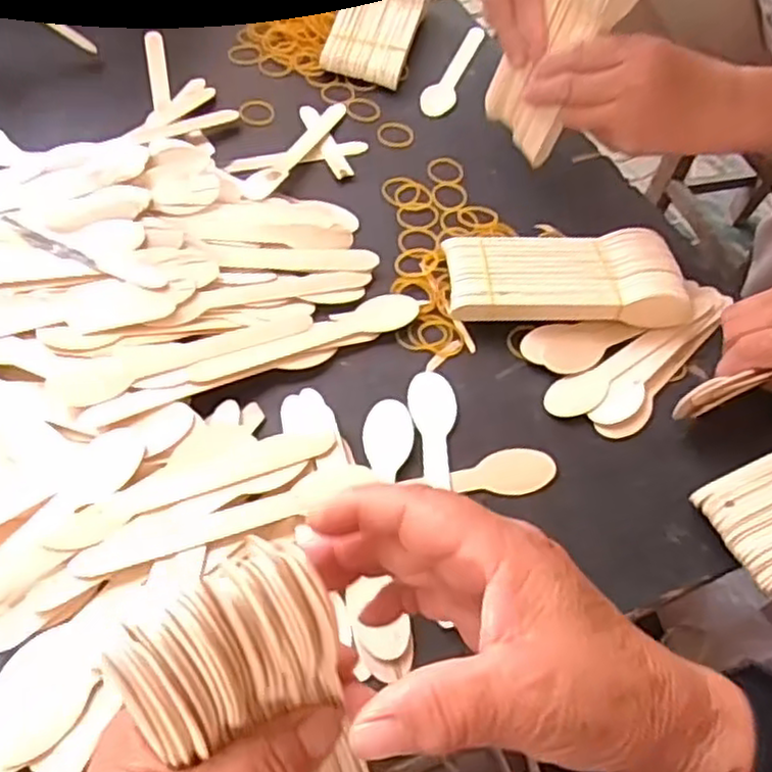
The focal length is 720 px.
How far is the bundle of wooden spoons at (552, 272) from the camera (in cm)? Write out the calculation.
Edges: (450, 278), (685, 278)
Real size across the line of sight: about 15.8 cm
Size in the image = 685 - 450 = 235 px
Distance = focal length * real size / size in the image = 720 * 15.8 / 235 = 48.4 cm
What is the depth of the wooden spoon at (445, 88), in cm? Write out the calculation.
Edges: (485, 32), (423, 114)
Real size across the line of sight: about 9.1 cm
Size in the image = sqrt((485 - 423)^2 + (114 - 32)^2) = 103 px
Distance = focal length * real size / size in the image = 720 * 9.1 / 103 = 63.6 cm
